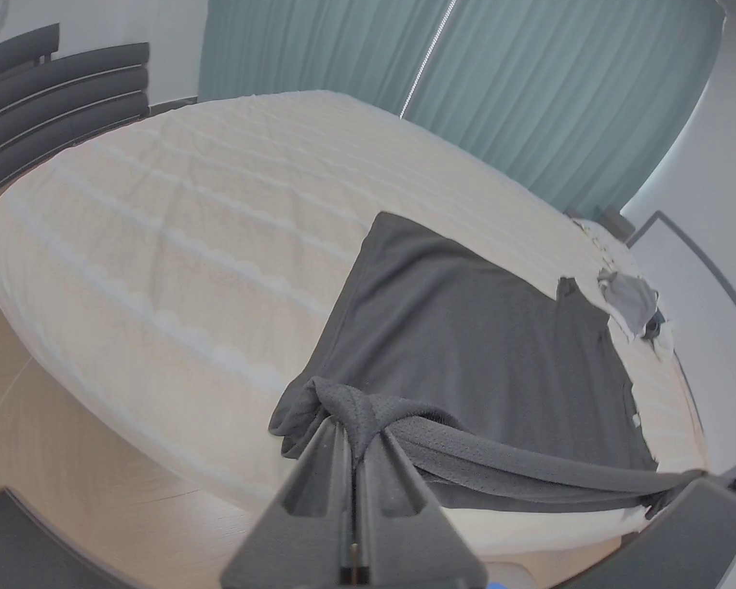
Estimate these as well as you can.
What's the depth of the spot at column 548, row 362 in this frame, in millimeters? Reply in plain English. I'd estimate 285 millimeters.
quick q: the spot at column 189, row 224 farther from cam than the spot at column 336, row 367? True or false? True.
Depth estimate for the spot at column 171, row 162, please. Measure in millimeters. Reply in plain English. It's about 257 millimeters away.
